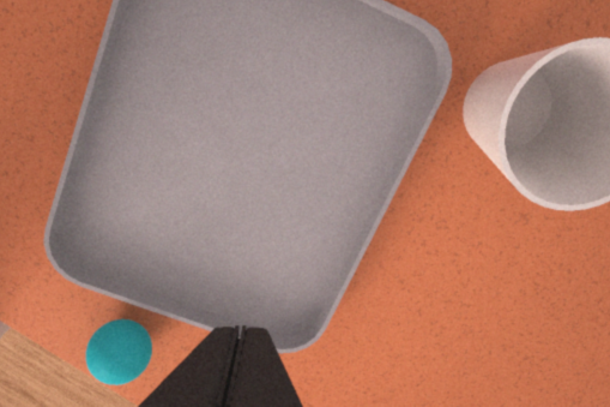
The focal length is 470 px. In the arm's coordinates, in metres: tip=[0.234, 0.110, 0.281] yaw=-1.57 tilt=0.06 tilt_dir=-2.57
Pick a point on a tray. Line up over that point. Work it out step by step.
Tray: pixel (242, 147)
Going straight down, the gripper lands at: (266, 161)
Error right in the picture: about -0.015 m
Error up in the picture: about 0.009 m
Picture right, in the arm's axes = (cos(yaw), sin(yaw)) = (cos(-1.57), sin(-1.57)) = (0.001, -1.000)
Picture up, in the arm's axes = (-sin(yaw), cos(yaw)) = (1.000, 0.001)
Move = error right * picture right + error up * picture up = -0.015 * (0.001, -1.000) + 0.009 * (1.000, 0.001) = (0.009, 0.015) m
New position = tip + move = (0.234, 0.110) + (0.009, 0.015) = (0.243, 0.125) m
Distance to move = sqrt(0.009^2 + 0.015^2) = 0.017 m
Already lined up (within 0.02 m)? 0.017 < 0.02, so yes
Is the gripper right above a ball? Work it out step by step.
Ball: pixel (119, 352)
Going straight down, the gripper lands at: (266, 161)
Error right in the picture: about -0.094 m
Error up in the picture: about -0.118 m
Picture right, in the arm's axes = (cos(yaw), sin(yaw)) = (cos(-1.57), sin(-1.57)) = (0.001, -1.000)
Picture up, in the arm's axes = (-sin(yaw), cos(yaw)) = (1.000, 0.001)
Move = error right * picture right + error up * picture up = -0.094 * (0.001, -1.000) + (-0.118) * (1.000, 0.001) = (-0.118, 0.094) m
New position = tip + move = (0.234, 0.110) + (-0.118, 0.094) = (0.116, 0.204) m
Distance to move = sqrt((-0.118)^2 + 0.094^2) = 0.151 m
Lined up (within 0.02 m)? 0.151 >= 0.02, so no
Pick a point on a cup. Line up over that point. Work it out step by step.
Cup: pixel (572, 120)
Going straight down, the gripper lands at: (266, 161)
Error right in the picture: about 0.185 m
Error up in the picture: about 0.032 m
Picture right, in the arm's axes = (cos(yaw), sin(yaw)) = (cos(-1.57), sin(-1.57)) = (0.001, -1.000)
Picture up, in the arm's axes = (-sin(yaw), cos(yaw)) = (1.000, 0.001)
Move = error right * picture right + error up * picture up = 0.185 * (0.001, -1.000) + 0.032 * (1.000, 0.001) = (0.032, -0.185) m
New position = tip + move = (0.234, 0.110) + (0.032, -0.185) = (0.266, -0.075) m
Distance to move = sqrt(0.032^2 + (-0.185)^2) = 0.188 m
Already lined up (within 0.02 m)? 0.188 >= 0.02, so no
